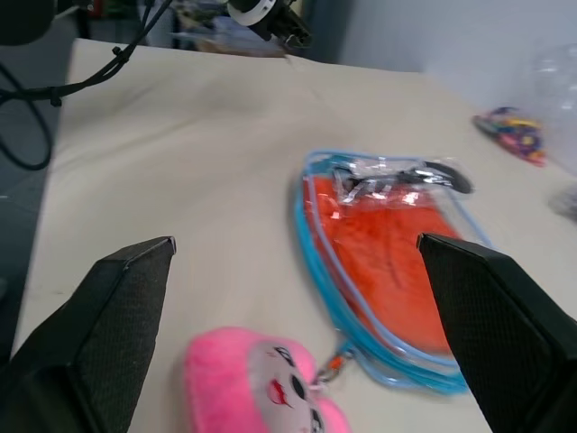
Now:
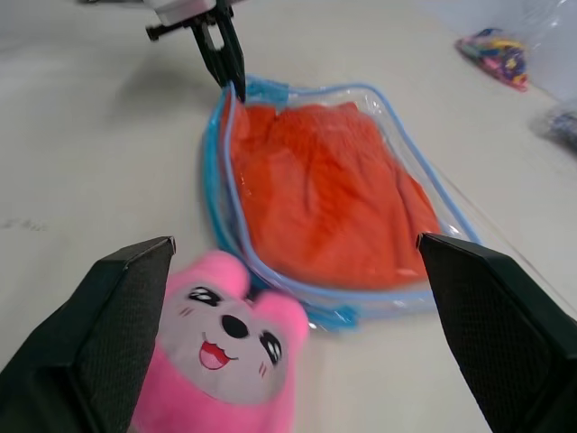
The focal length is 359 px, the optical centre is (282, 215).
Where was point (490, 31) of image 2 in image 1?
[505, 109]
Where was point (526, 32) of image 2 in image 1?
[540, 112]
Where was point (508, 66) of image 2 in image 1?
[525, 143]
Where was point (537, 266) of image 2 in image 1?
hidden
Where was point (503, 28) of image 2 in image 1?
[518, 107]
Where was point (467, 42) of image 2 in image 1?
[484, 119]
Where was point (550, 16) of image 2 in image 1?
[563, 100]
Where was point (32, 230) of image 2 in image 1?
hidden
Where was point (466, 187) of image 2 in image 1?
hidden
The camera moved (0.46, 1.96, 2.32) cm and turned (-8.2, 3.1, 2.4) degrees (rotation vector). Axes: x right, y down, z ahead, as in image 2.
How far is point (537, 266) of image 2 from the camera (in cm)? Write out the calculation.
In image 1: hidden, so can't triangulate
Depth by eye ≈ 30.3 cm
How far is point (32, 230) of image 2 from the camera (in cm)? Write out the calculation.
In image 1: hidden, so can't triangulate
Depth by eye ≈ 22.9 cm
